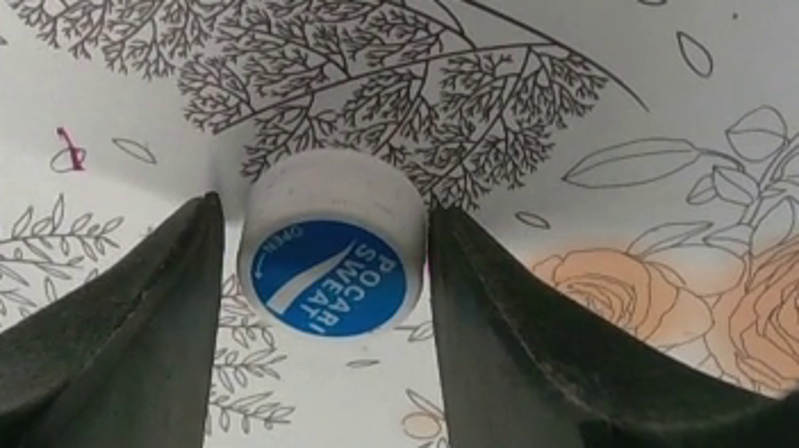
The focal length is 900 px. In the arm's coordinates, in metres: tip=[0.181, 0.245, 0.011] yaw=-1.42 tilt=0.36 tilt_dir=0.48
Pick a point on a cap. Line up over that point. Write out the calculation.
Cap: at (331, 276)
Spot straight below the gripper: (324, 220)
Offset right in the image ~ 0.003 m
Offset up in the image ~ -0.001 m
Image right, in the arm's axes = (cos(yaw), sin(yaw)) = (cos(-1.42), sin(-1.42)) = (0.150, -0.989)
Image up, in the arm's axes = (-sin(yaw), cos(yaw)) = (0.989, 0.150)
Move = offset right * image right + offset up * image up = 0.003 * (0.150, -0.989) + (-0.001) * (0.989, 0.150) = (-0.001, -0.003) m
Goal = tip + move = (0.181, 0.245) + (-0.001, -0.003) = (0.180, 0.242) m
Distance to move = sqrt((-0.001)**2 + (-0.003)**2) = 0.003 m
Already lined up (within 0.02 m)? 0.003 < 0.02, so yes
